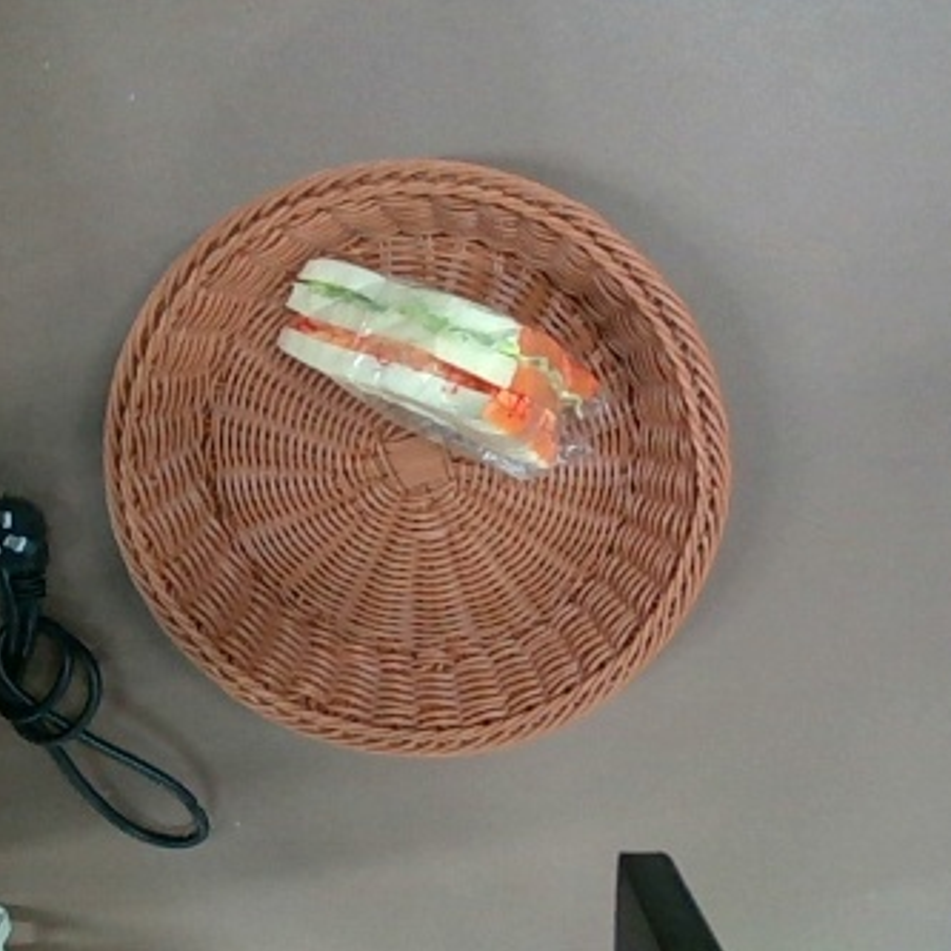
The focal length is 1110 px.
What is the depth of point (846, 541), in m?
0.58
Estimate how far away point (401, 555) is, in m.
0.56
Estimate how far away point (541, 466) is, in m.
0.52
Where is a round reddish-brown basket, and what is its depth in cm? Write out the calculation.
Pixel: (404, 598)
Endpoints: (107, 456), (726, 456)
Size in pixels = 726 - 107 = 619 px
Physical size ≈ 28.9 cm
Depth = focal length × physical size / size in pixels = 1110 × 28.9 / 619 = 51.8 cm
